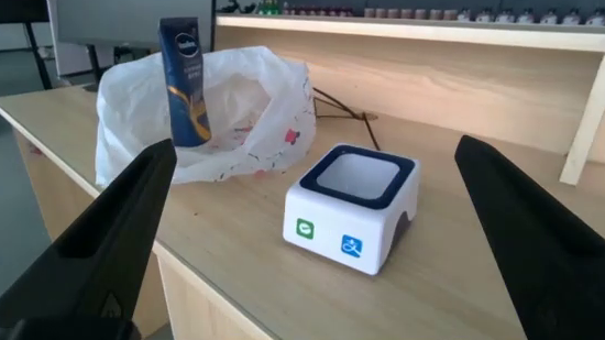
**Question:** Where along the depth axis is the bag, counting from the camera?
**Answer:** 65.9 cm

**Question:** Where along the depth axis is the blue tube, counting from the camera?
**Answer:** 46.8 cm

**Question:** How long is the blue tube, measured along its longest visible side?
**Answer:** 17.2 cm

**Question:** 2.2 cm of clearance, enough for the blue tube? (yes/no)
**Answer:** no

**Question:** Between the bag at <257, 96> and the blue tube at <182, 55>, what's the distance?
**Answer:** 20.8 cm

